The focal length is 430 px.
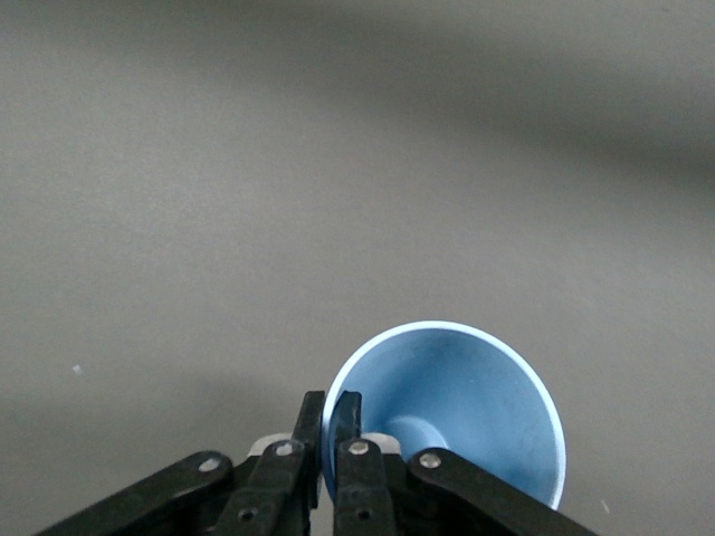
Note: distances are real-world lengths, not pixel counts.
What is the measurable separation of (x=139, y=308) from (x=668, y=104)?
525 mm

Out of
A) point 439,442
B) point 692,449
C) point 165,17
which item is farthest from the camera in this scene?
point 165,17

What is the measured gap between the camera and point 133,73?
1.278 ft

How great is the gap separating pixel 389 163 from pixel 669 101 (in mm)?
284

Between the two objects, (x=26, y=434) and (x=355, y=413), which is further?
(x=26, y=434)

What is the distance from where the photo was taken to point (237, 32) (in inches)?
15.81

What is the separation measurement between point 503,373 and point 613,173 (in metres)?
0.33

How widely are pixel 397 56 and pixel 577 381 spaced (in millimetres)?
338

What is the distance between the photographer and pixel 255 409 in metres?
0.35

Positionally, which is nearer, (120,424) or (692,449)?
(120,424)

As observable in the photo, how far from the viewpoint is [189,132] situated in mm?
385

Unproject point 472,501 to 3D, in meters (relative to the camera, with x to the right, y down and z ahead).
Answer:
(0.025, 0.051, 0.096)

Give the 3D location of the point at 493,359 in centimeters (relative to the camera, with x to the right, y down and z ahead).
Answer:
(5.0, 3.3, 16.3)

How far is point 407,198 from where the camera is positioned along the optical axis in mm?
388

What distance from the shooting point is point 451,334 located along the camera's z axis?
6.47 inches

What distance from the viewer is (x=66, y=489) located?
33.6 cm

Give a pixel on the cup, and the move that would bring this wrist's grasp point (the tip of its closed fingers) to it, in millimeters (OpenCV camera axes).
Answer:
[469,402], offset (57, -7, 20)

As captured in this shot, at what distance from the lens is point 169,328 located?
0.36 m
